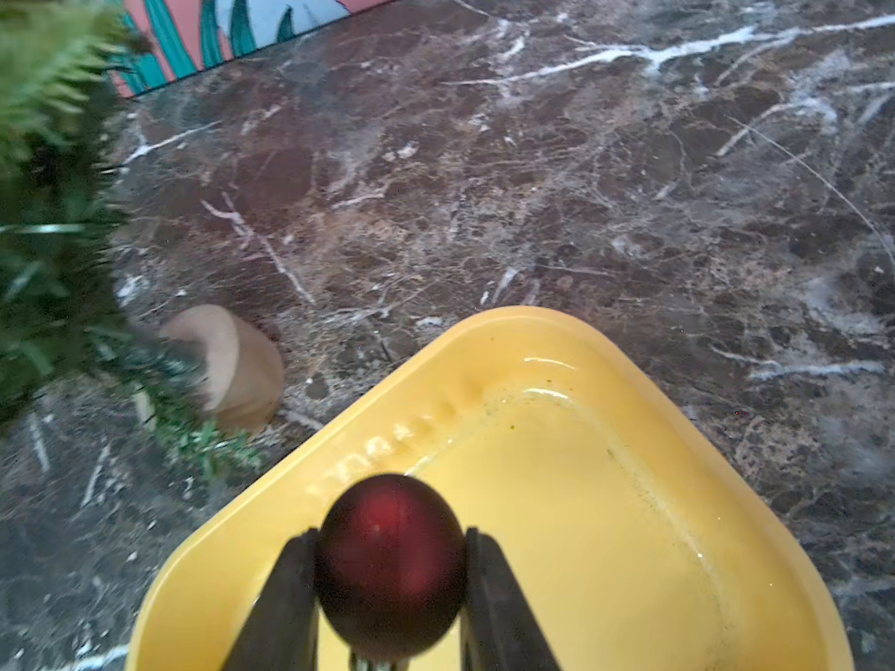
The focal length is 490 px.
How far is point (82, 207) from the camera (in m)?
0.158
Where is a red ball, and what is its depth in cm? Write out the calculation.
Position in the image: (389, 563)
Opposite edges: (323, 610), (465, 545)
Size in the image = √((465 − 323)² + (610 − 545)²) = 156 px
Real size ≈ 2.5 cm
Distance from the camera = focal length × real size / size in the image = 490 × 2.5 / 156 = 7.9 cm
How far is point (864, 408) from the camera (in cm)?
20.2
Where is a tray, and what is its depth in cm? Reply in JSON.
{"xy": [675, 581], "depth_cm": 19.8}
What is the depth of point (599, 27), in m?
0.343
